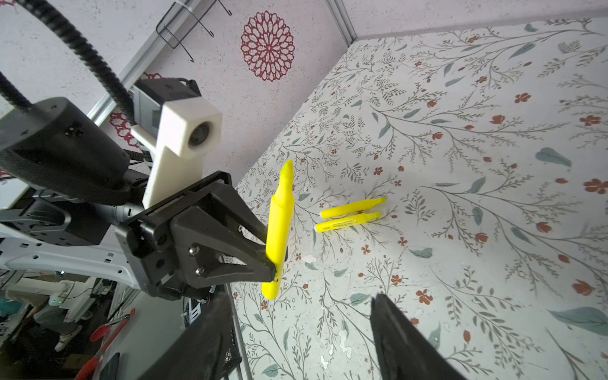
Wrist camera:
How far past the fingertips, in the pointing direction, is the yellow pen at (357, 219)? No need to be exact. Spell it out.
Twenty-three centimetres.
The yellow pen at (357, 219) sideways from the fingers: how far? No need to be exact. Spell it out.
Nine centimetres right.
